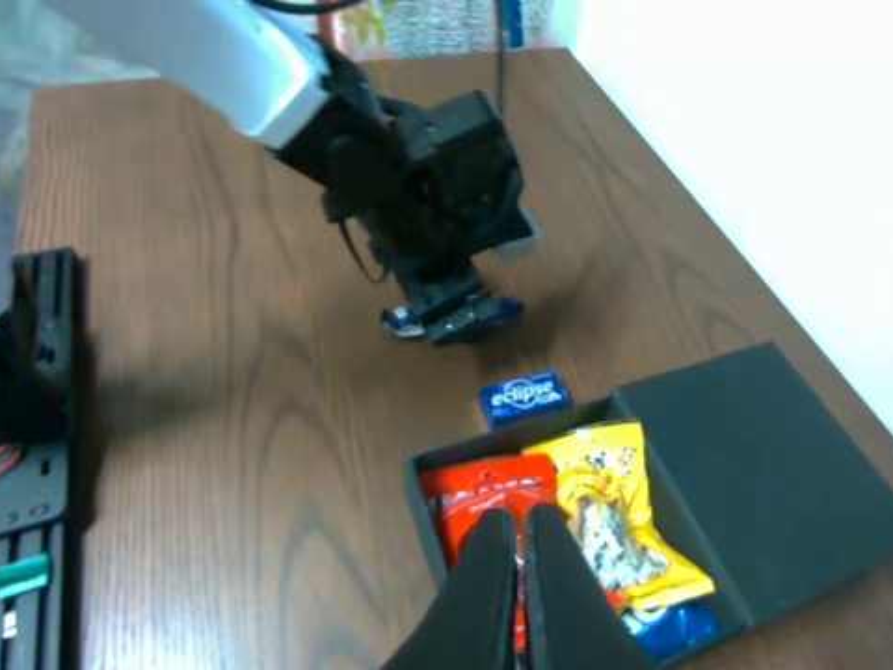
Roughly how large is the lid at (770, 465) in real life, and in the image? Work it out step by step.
Actual span ≈ 19.8 cm
Opposite edges: (709, 362), (839, 583)
Span in the image = sqrt((839 - 709)^2 + (583 - 362)^2) = 256 px
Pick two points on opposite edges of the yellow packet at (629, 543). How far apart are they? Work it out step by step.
Actual span ≈ 14.4 cm
Opposite edges: (578, 431), (658, 605)
Span in the image = sqrt((658 - 578)^2 + (605 - 431)^2) = 192 px
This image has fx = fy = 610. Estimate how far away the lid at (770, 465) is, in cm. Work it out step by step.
Depth = focal length * actual span / span in the image = 610 * 19.8 / 256 = 47.2 cm
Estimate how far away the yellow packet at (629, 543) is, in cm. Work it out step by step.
Depth = focal length * actual span / span in the image = 610 * 14.4 / 192 = 45.8 cm
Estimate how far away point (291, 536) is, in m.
0.483
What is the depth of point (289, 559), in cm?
47.2
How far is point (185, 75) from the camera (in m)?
0.301
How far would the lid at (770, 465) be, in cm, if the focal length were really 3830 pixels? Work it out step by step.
Depth = focal length * actual span / span in the image = 3830 * 19.8 / 256 = 296.2 cm
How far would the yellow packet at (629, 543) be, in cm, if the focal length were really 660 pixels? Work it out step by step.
Depth = focal length * actual span / span in the image = 660 * 14.4 / 192 = 49.5 cm
